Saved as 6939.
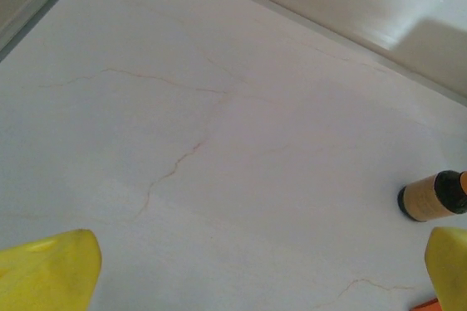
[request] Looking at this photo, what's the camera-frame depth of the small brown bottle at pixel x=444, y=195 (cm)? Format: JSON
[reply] {"estimate_cm": 32}
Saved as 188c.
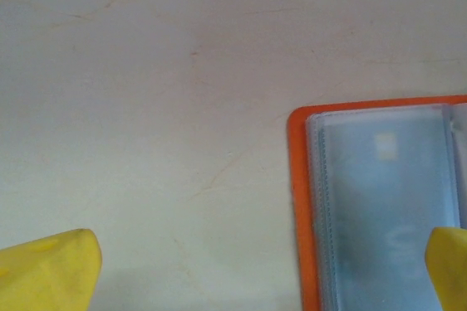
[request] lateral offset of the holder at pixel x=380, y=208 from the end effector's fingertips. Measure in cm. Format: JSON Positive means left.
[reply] {"left_cm": -5}
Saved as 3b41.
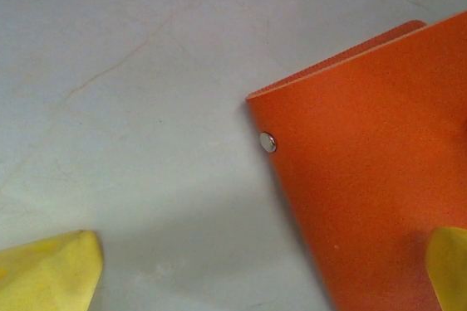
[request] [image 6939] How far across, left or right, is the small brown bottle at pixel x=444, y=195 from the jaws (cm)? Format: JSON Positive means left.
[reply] {"left_cm": -18}
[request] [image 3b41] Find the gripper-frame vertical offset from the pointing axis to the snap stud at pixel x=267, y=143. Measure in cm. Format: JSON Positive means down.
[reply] {"down_cm": -3}
